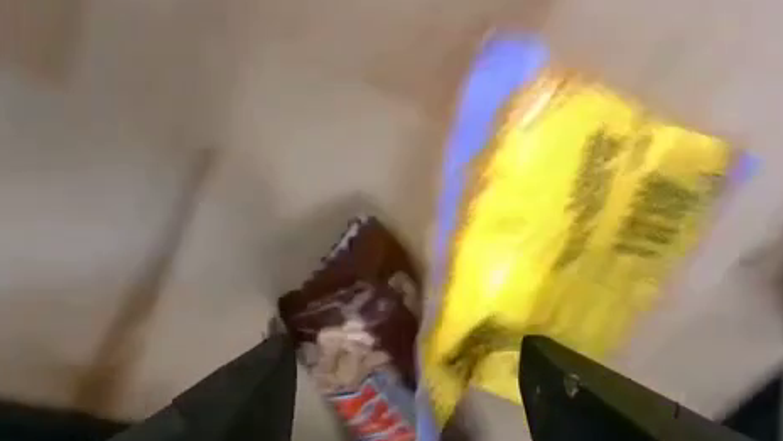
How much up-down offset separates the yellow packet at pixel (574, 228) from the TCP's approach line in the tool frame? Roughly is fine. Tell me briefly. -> Approximately 3 cm up.
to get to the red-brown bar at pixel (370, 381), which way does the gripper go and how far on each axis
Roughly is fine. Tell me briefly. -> 1 cm left, 1 cm down and 1 cm forward, gripper frame.
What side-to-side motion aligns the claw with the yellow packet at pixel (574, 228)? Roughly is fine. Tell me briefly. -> Estimate: 3 cm right.
